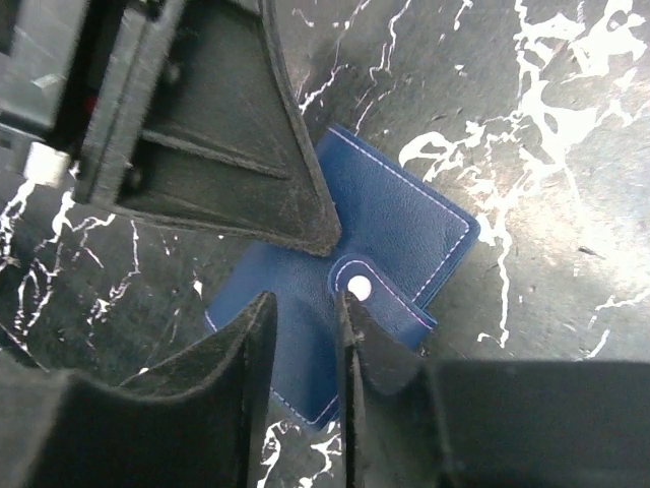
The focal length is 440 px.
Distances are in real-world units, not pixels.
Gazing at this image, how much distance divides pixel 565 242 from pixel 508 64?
74 millimetres

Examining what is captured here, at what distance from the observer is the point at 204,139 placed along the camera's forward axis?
12.5cm

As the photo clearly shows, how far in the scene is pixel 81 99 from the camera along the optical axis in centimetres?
10.8

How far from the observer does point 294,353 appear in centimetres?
17.7

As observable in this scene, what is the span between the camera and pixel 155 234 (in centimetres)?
22.6

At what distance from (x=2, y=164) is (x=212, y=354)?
0.254 meters

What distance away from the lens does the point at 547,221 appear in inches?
6.64

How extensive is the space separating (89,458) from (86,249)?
230mm

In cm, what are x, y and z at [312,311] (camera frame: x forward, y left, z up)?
(17.6, 0.5, -2.7)

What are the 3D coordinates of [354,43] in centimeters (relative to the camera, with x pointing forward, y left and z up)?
(19.6, -1.3, 8.9)

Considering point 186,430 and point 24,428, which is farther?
point 186,430

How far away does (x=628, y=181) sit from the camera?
161 mm

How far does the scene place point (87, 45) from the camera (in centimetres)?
10.2

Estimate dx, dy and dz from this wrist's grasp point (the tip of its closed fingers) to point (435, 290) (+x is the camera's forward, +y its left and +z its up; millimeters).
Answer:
(13, -48, 2)

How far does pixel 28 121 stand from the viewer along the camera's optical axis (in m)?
0.097

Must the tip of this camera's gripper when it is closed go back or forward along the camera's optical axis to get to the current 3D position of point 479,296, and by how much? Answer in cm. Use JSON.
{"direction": "forward", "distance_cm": 2.6}

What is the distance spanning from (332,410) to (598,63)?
6.53 inches

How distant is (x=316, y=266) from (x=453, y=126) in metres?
0.081

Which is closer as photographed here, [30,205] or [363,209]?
[363,209]

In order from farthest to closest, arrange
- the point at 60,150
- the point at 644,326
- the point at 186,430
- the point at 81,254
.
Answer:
the point at 81,254, the point at 644,326, the point at 60,150, the point at 186,430

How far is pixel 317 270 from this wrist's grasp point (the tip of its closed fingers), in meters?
0.030

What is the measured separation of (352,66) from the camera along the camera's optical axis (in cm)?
19.6

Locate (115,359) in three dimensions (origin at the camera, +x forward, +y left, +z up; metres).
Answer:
(0.232, 0.111, -0.061)

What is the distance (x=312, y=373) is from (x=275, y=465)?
61 mm

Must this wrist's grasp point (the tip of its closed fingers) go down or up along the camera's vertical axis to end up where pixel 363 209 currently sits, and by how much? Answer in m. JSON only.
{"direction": "up", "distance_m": 0.032}

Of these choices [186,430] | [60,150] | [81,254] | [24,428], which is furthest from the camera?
[81,254]

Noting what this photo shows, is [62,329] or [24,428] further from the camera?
[62,329]
